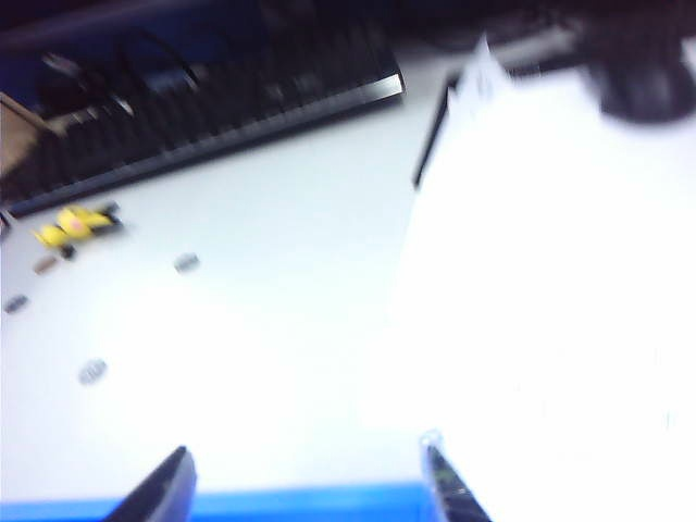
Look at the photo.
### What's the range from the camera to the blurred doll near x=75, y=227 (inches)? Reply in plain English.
Somewhere near 17.3 in.

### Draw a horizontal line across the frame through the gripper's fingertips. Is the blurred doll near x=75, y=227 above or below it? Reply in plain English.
In the frame, the blurred doll near x=75, y=227 is above the gripper's fingertips.

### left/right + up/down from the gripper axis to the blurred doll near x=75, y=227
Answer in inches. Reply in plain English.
Move 9.6 in to the left and 4.9 in down.

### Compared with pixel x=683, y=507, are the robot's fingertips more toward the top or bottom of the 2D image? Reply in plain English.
The robot's fingertips are nearer the top of the 2D image than pixel x=683, y=507.

